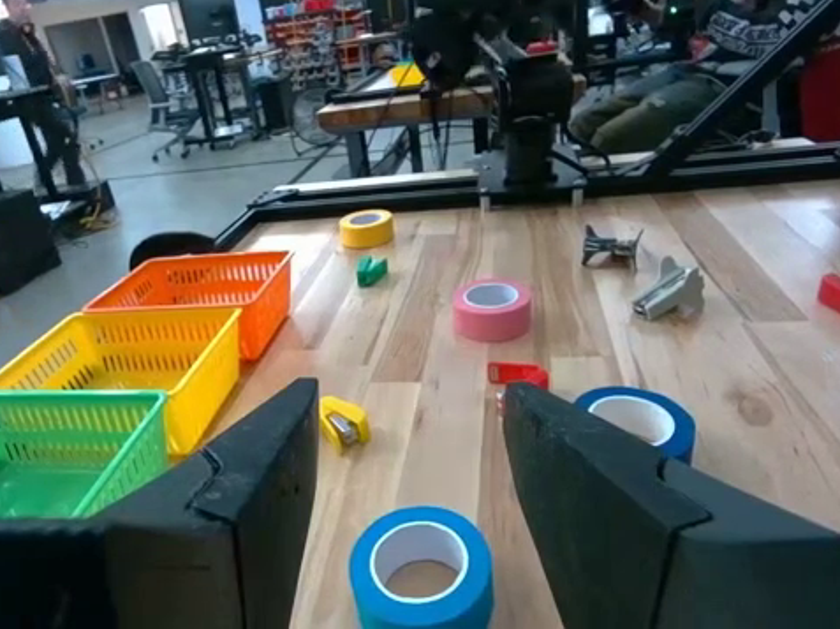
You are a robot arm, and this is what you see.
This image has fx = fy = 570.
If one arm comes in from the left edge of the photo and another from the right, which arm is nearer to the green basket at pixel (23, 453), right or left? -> left
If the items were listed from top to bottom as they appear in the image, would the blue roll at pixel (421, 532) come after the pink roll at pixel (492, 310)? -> yes
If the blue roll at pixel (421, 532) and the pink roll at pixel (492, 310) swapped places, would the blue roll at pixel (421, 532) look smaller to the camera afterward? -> yes
